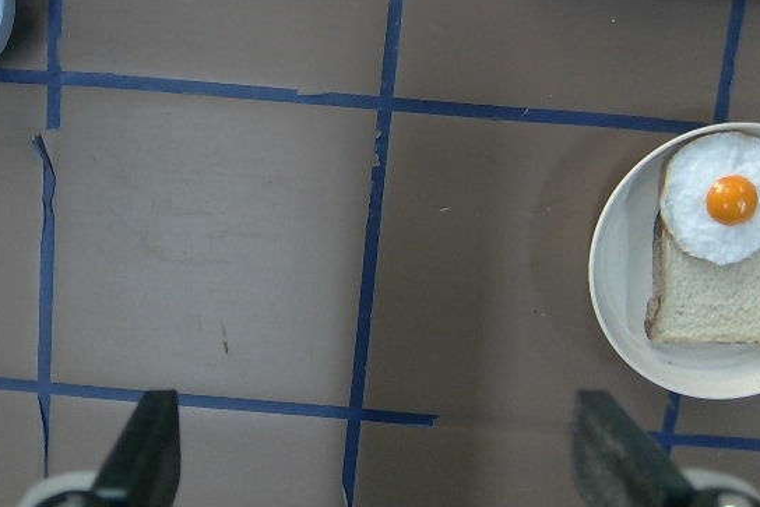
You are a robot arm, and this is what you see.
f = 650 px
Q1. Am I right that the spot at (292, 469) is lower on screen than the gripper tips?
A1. Yes.

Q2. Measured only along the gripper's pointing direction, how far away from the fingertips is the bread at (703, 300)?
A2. Estimated 29.6 centimetres.

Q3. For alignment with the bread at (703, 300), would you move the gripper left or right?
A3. Right, as far as I can tell.

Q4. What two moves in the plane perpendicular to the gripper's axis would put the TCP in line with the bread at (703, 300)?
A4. Shift 25.7 centimetres right and 6.6 centimetres down.

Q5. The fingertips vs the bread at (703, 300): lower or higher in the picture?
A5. The fingertips are lower in the picture.

